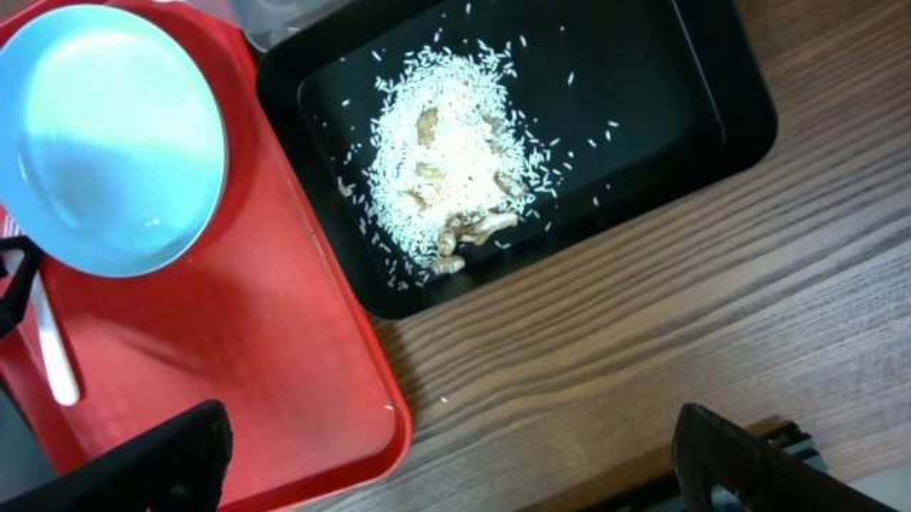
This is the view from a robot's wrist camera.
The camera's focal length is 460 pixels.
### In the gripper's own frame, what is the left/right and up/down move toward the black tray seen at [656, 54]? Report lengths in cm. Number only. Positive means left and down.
(-12.8, -6.6)

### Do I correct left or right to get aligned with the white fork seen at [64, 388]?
left

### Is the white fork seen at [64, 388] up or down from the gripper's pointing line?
down

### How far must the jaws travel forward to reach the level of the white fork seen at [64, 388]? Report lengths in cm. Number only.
21.8

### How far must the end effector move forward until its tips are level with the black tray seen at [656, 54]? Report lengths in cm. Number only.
24.5

